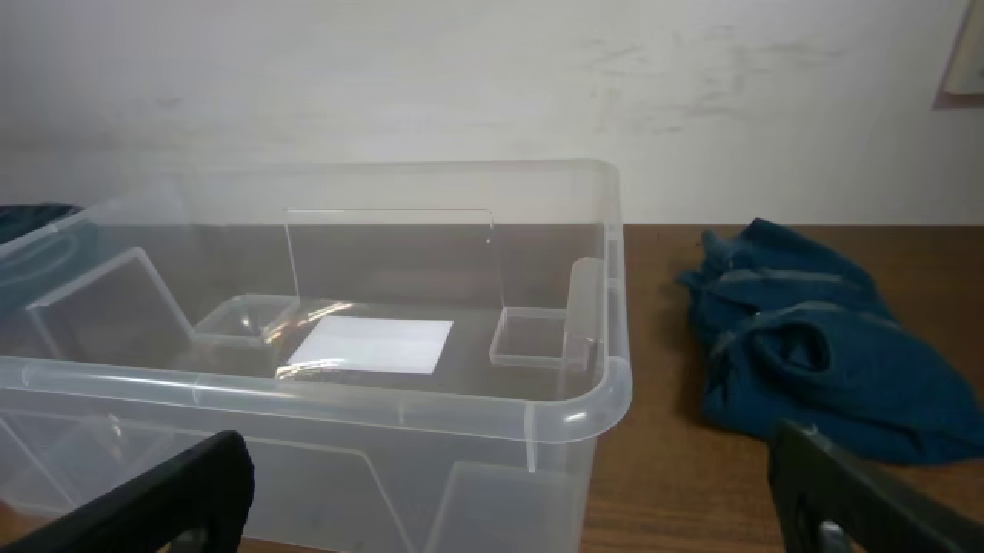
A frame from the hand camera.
Operator: Which direction, right or left, takes the gripper farther from the container seen at (360,312)?
[A] left
[B] right
Robot: [B]
Operator: To put the blue garment seen at (818,361) where the container seen at (360,312) is, should it go right or left in the photo?
[A] right
[B] left
Robot: [B]
Operator: After a forward step of 0.25 metres, would the gripper's fingertips sit short of the container seen at (360,312)?
[A] No
[B] Yes
Robot: [B]
Operator: Would the gripper's fingertips stop short of the blue garment seen at (818,361) on a forward move of 0.069 metres?
[A] Yes
[B] No
Robot: [A]
